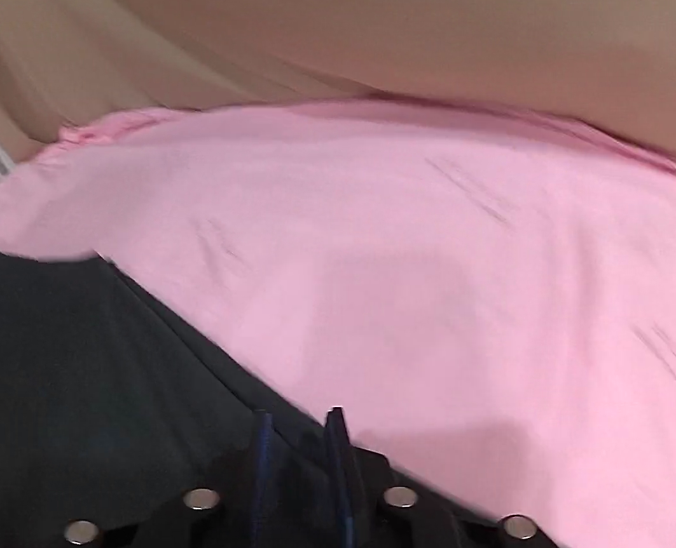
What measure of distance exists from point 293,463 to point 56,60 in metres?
0.744

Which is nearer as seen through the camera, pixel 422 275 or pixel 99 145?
pixel 422 275

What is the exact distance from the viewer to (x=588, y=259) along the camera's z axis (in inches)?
8.76

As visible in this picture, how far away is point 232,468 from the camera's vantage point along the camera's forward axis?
83mm

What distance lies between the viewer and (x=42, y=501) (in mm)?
133

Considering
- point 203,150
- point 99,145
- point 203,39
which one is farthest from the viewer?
point 99,145

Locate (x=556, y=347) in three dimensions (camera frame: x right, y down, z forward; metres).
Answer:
(0.114, 0.034, 0.180)

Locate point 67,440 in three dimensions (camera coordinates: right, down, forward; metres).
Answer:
(-0.145, 0.086, 0.162)

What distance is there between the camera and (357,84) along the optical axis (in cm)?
38.8

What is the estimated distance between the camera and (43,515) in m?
0.127

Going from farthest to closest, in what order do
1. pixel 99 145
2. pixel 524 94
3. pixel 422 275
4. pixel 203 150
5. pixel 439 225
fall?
pixel 99 145
pixel 203 150
pixel 524 94
pixel 439 225
pixel 422 275

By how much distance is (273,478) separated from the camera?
14.0 cm

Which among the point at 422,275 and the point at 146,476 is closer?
the point at 146,476

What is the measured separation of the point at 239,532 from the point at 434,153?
0.338 m

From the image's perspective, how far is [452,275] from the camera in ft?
0.754

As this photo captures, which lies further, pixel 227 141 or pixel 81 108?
pixel 81 108

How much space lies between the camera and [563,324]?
19.0 centimetres

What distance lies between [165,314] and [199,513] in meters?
0.178

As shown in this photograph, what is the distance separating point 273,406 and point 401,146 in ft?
0.904

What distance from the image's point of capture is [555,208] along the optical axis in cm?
26.6

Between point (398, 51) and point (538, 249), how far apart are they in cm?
21.3

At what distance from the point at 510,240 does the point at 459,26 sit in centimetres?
17.7

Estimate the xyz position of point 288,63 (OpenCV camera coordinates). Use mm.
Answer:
(-47, -228, 380)
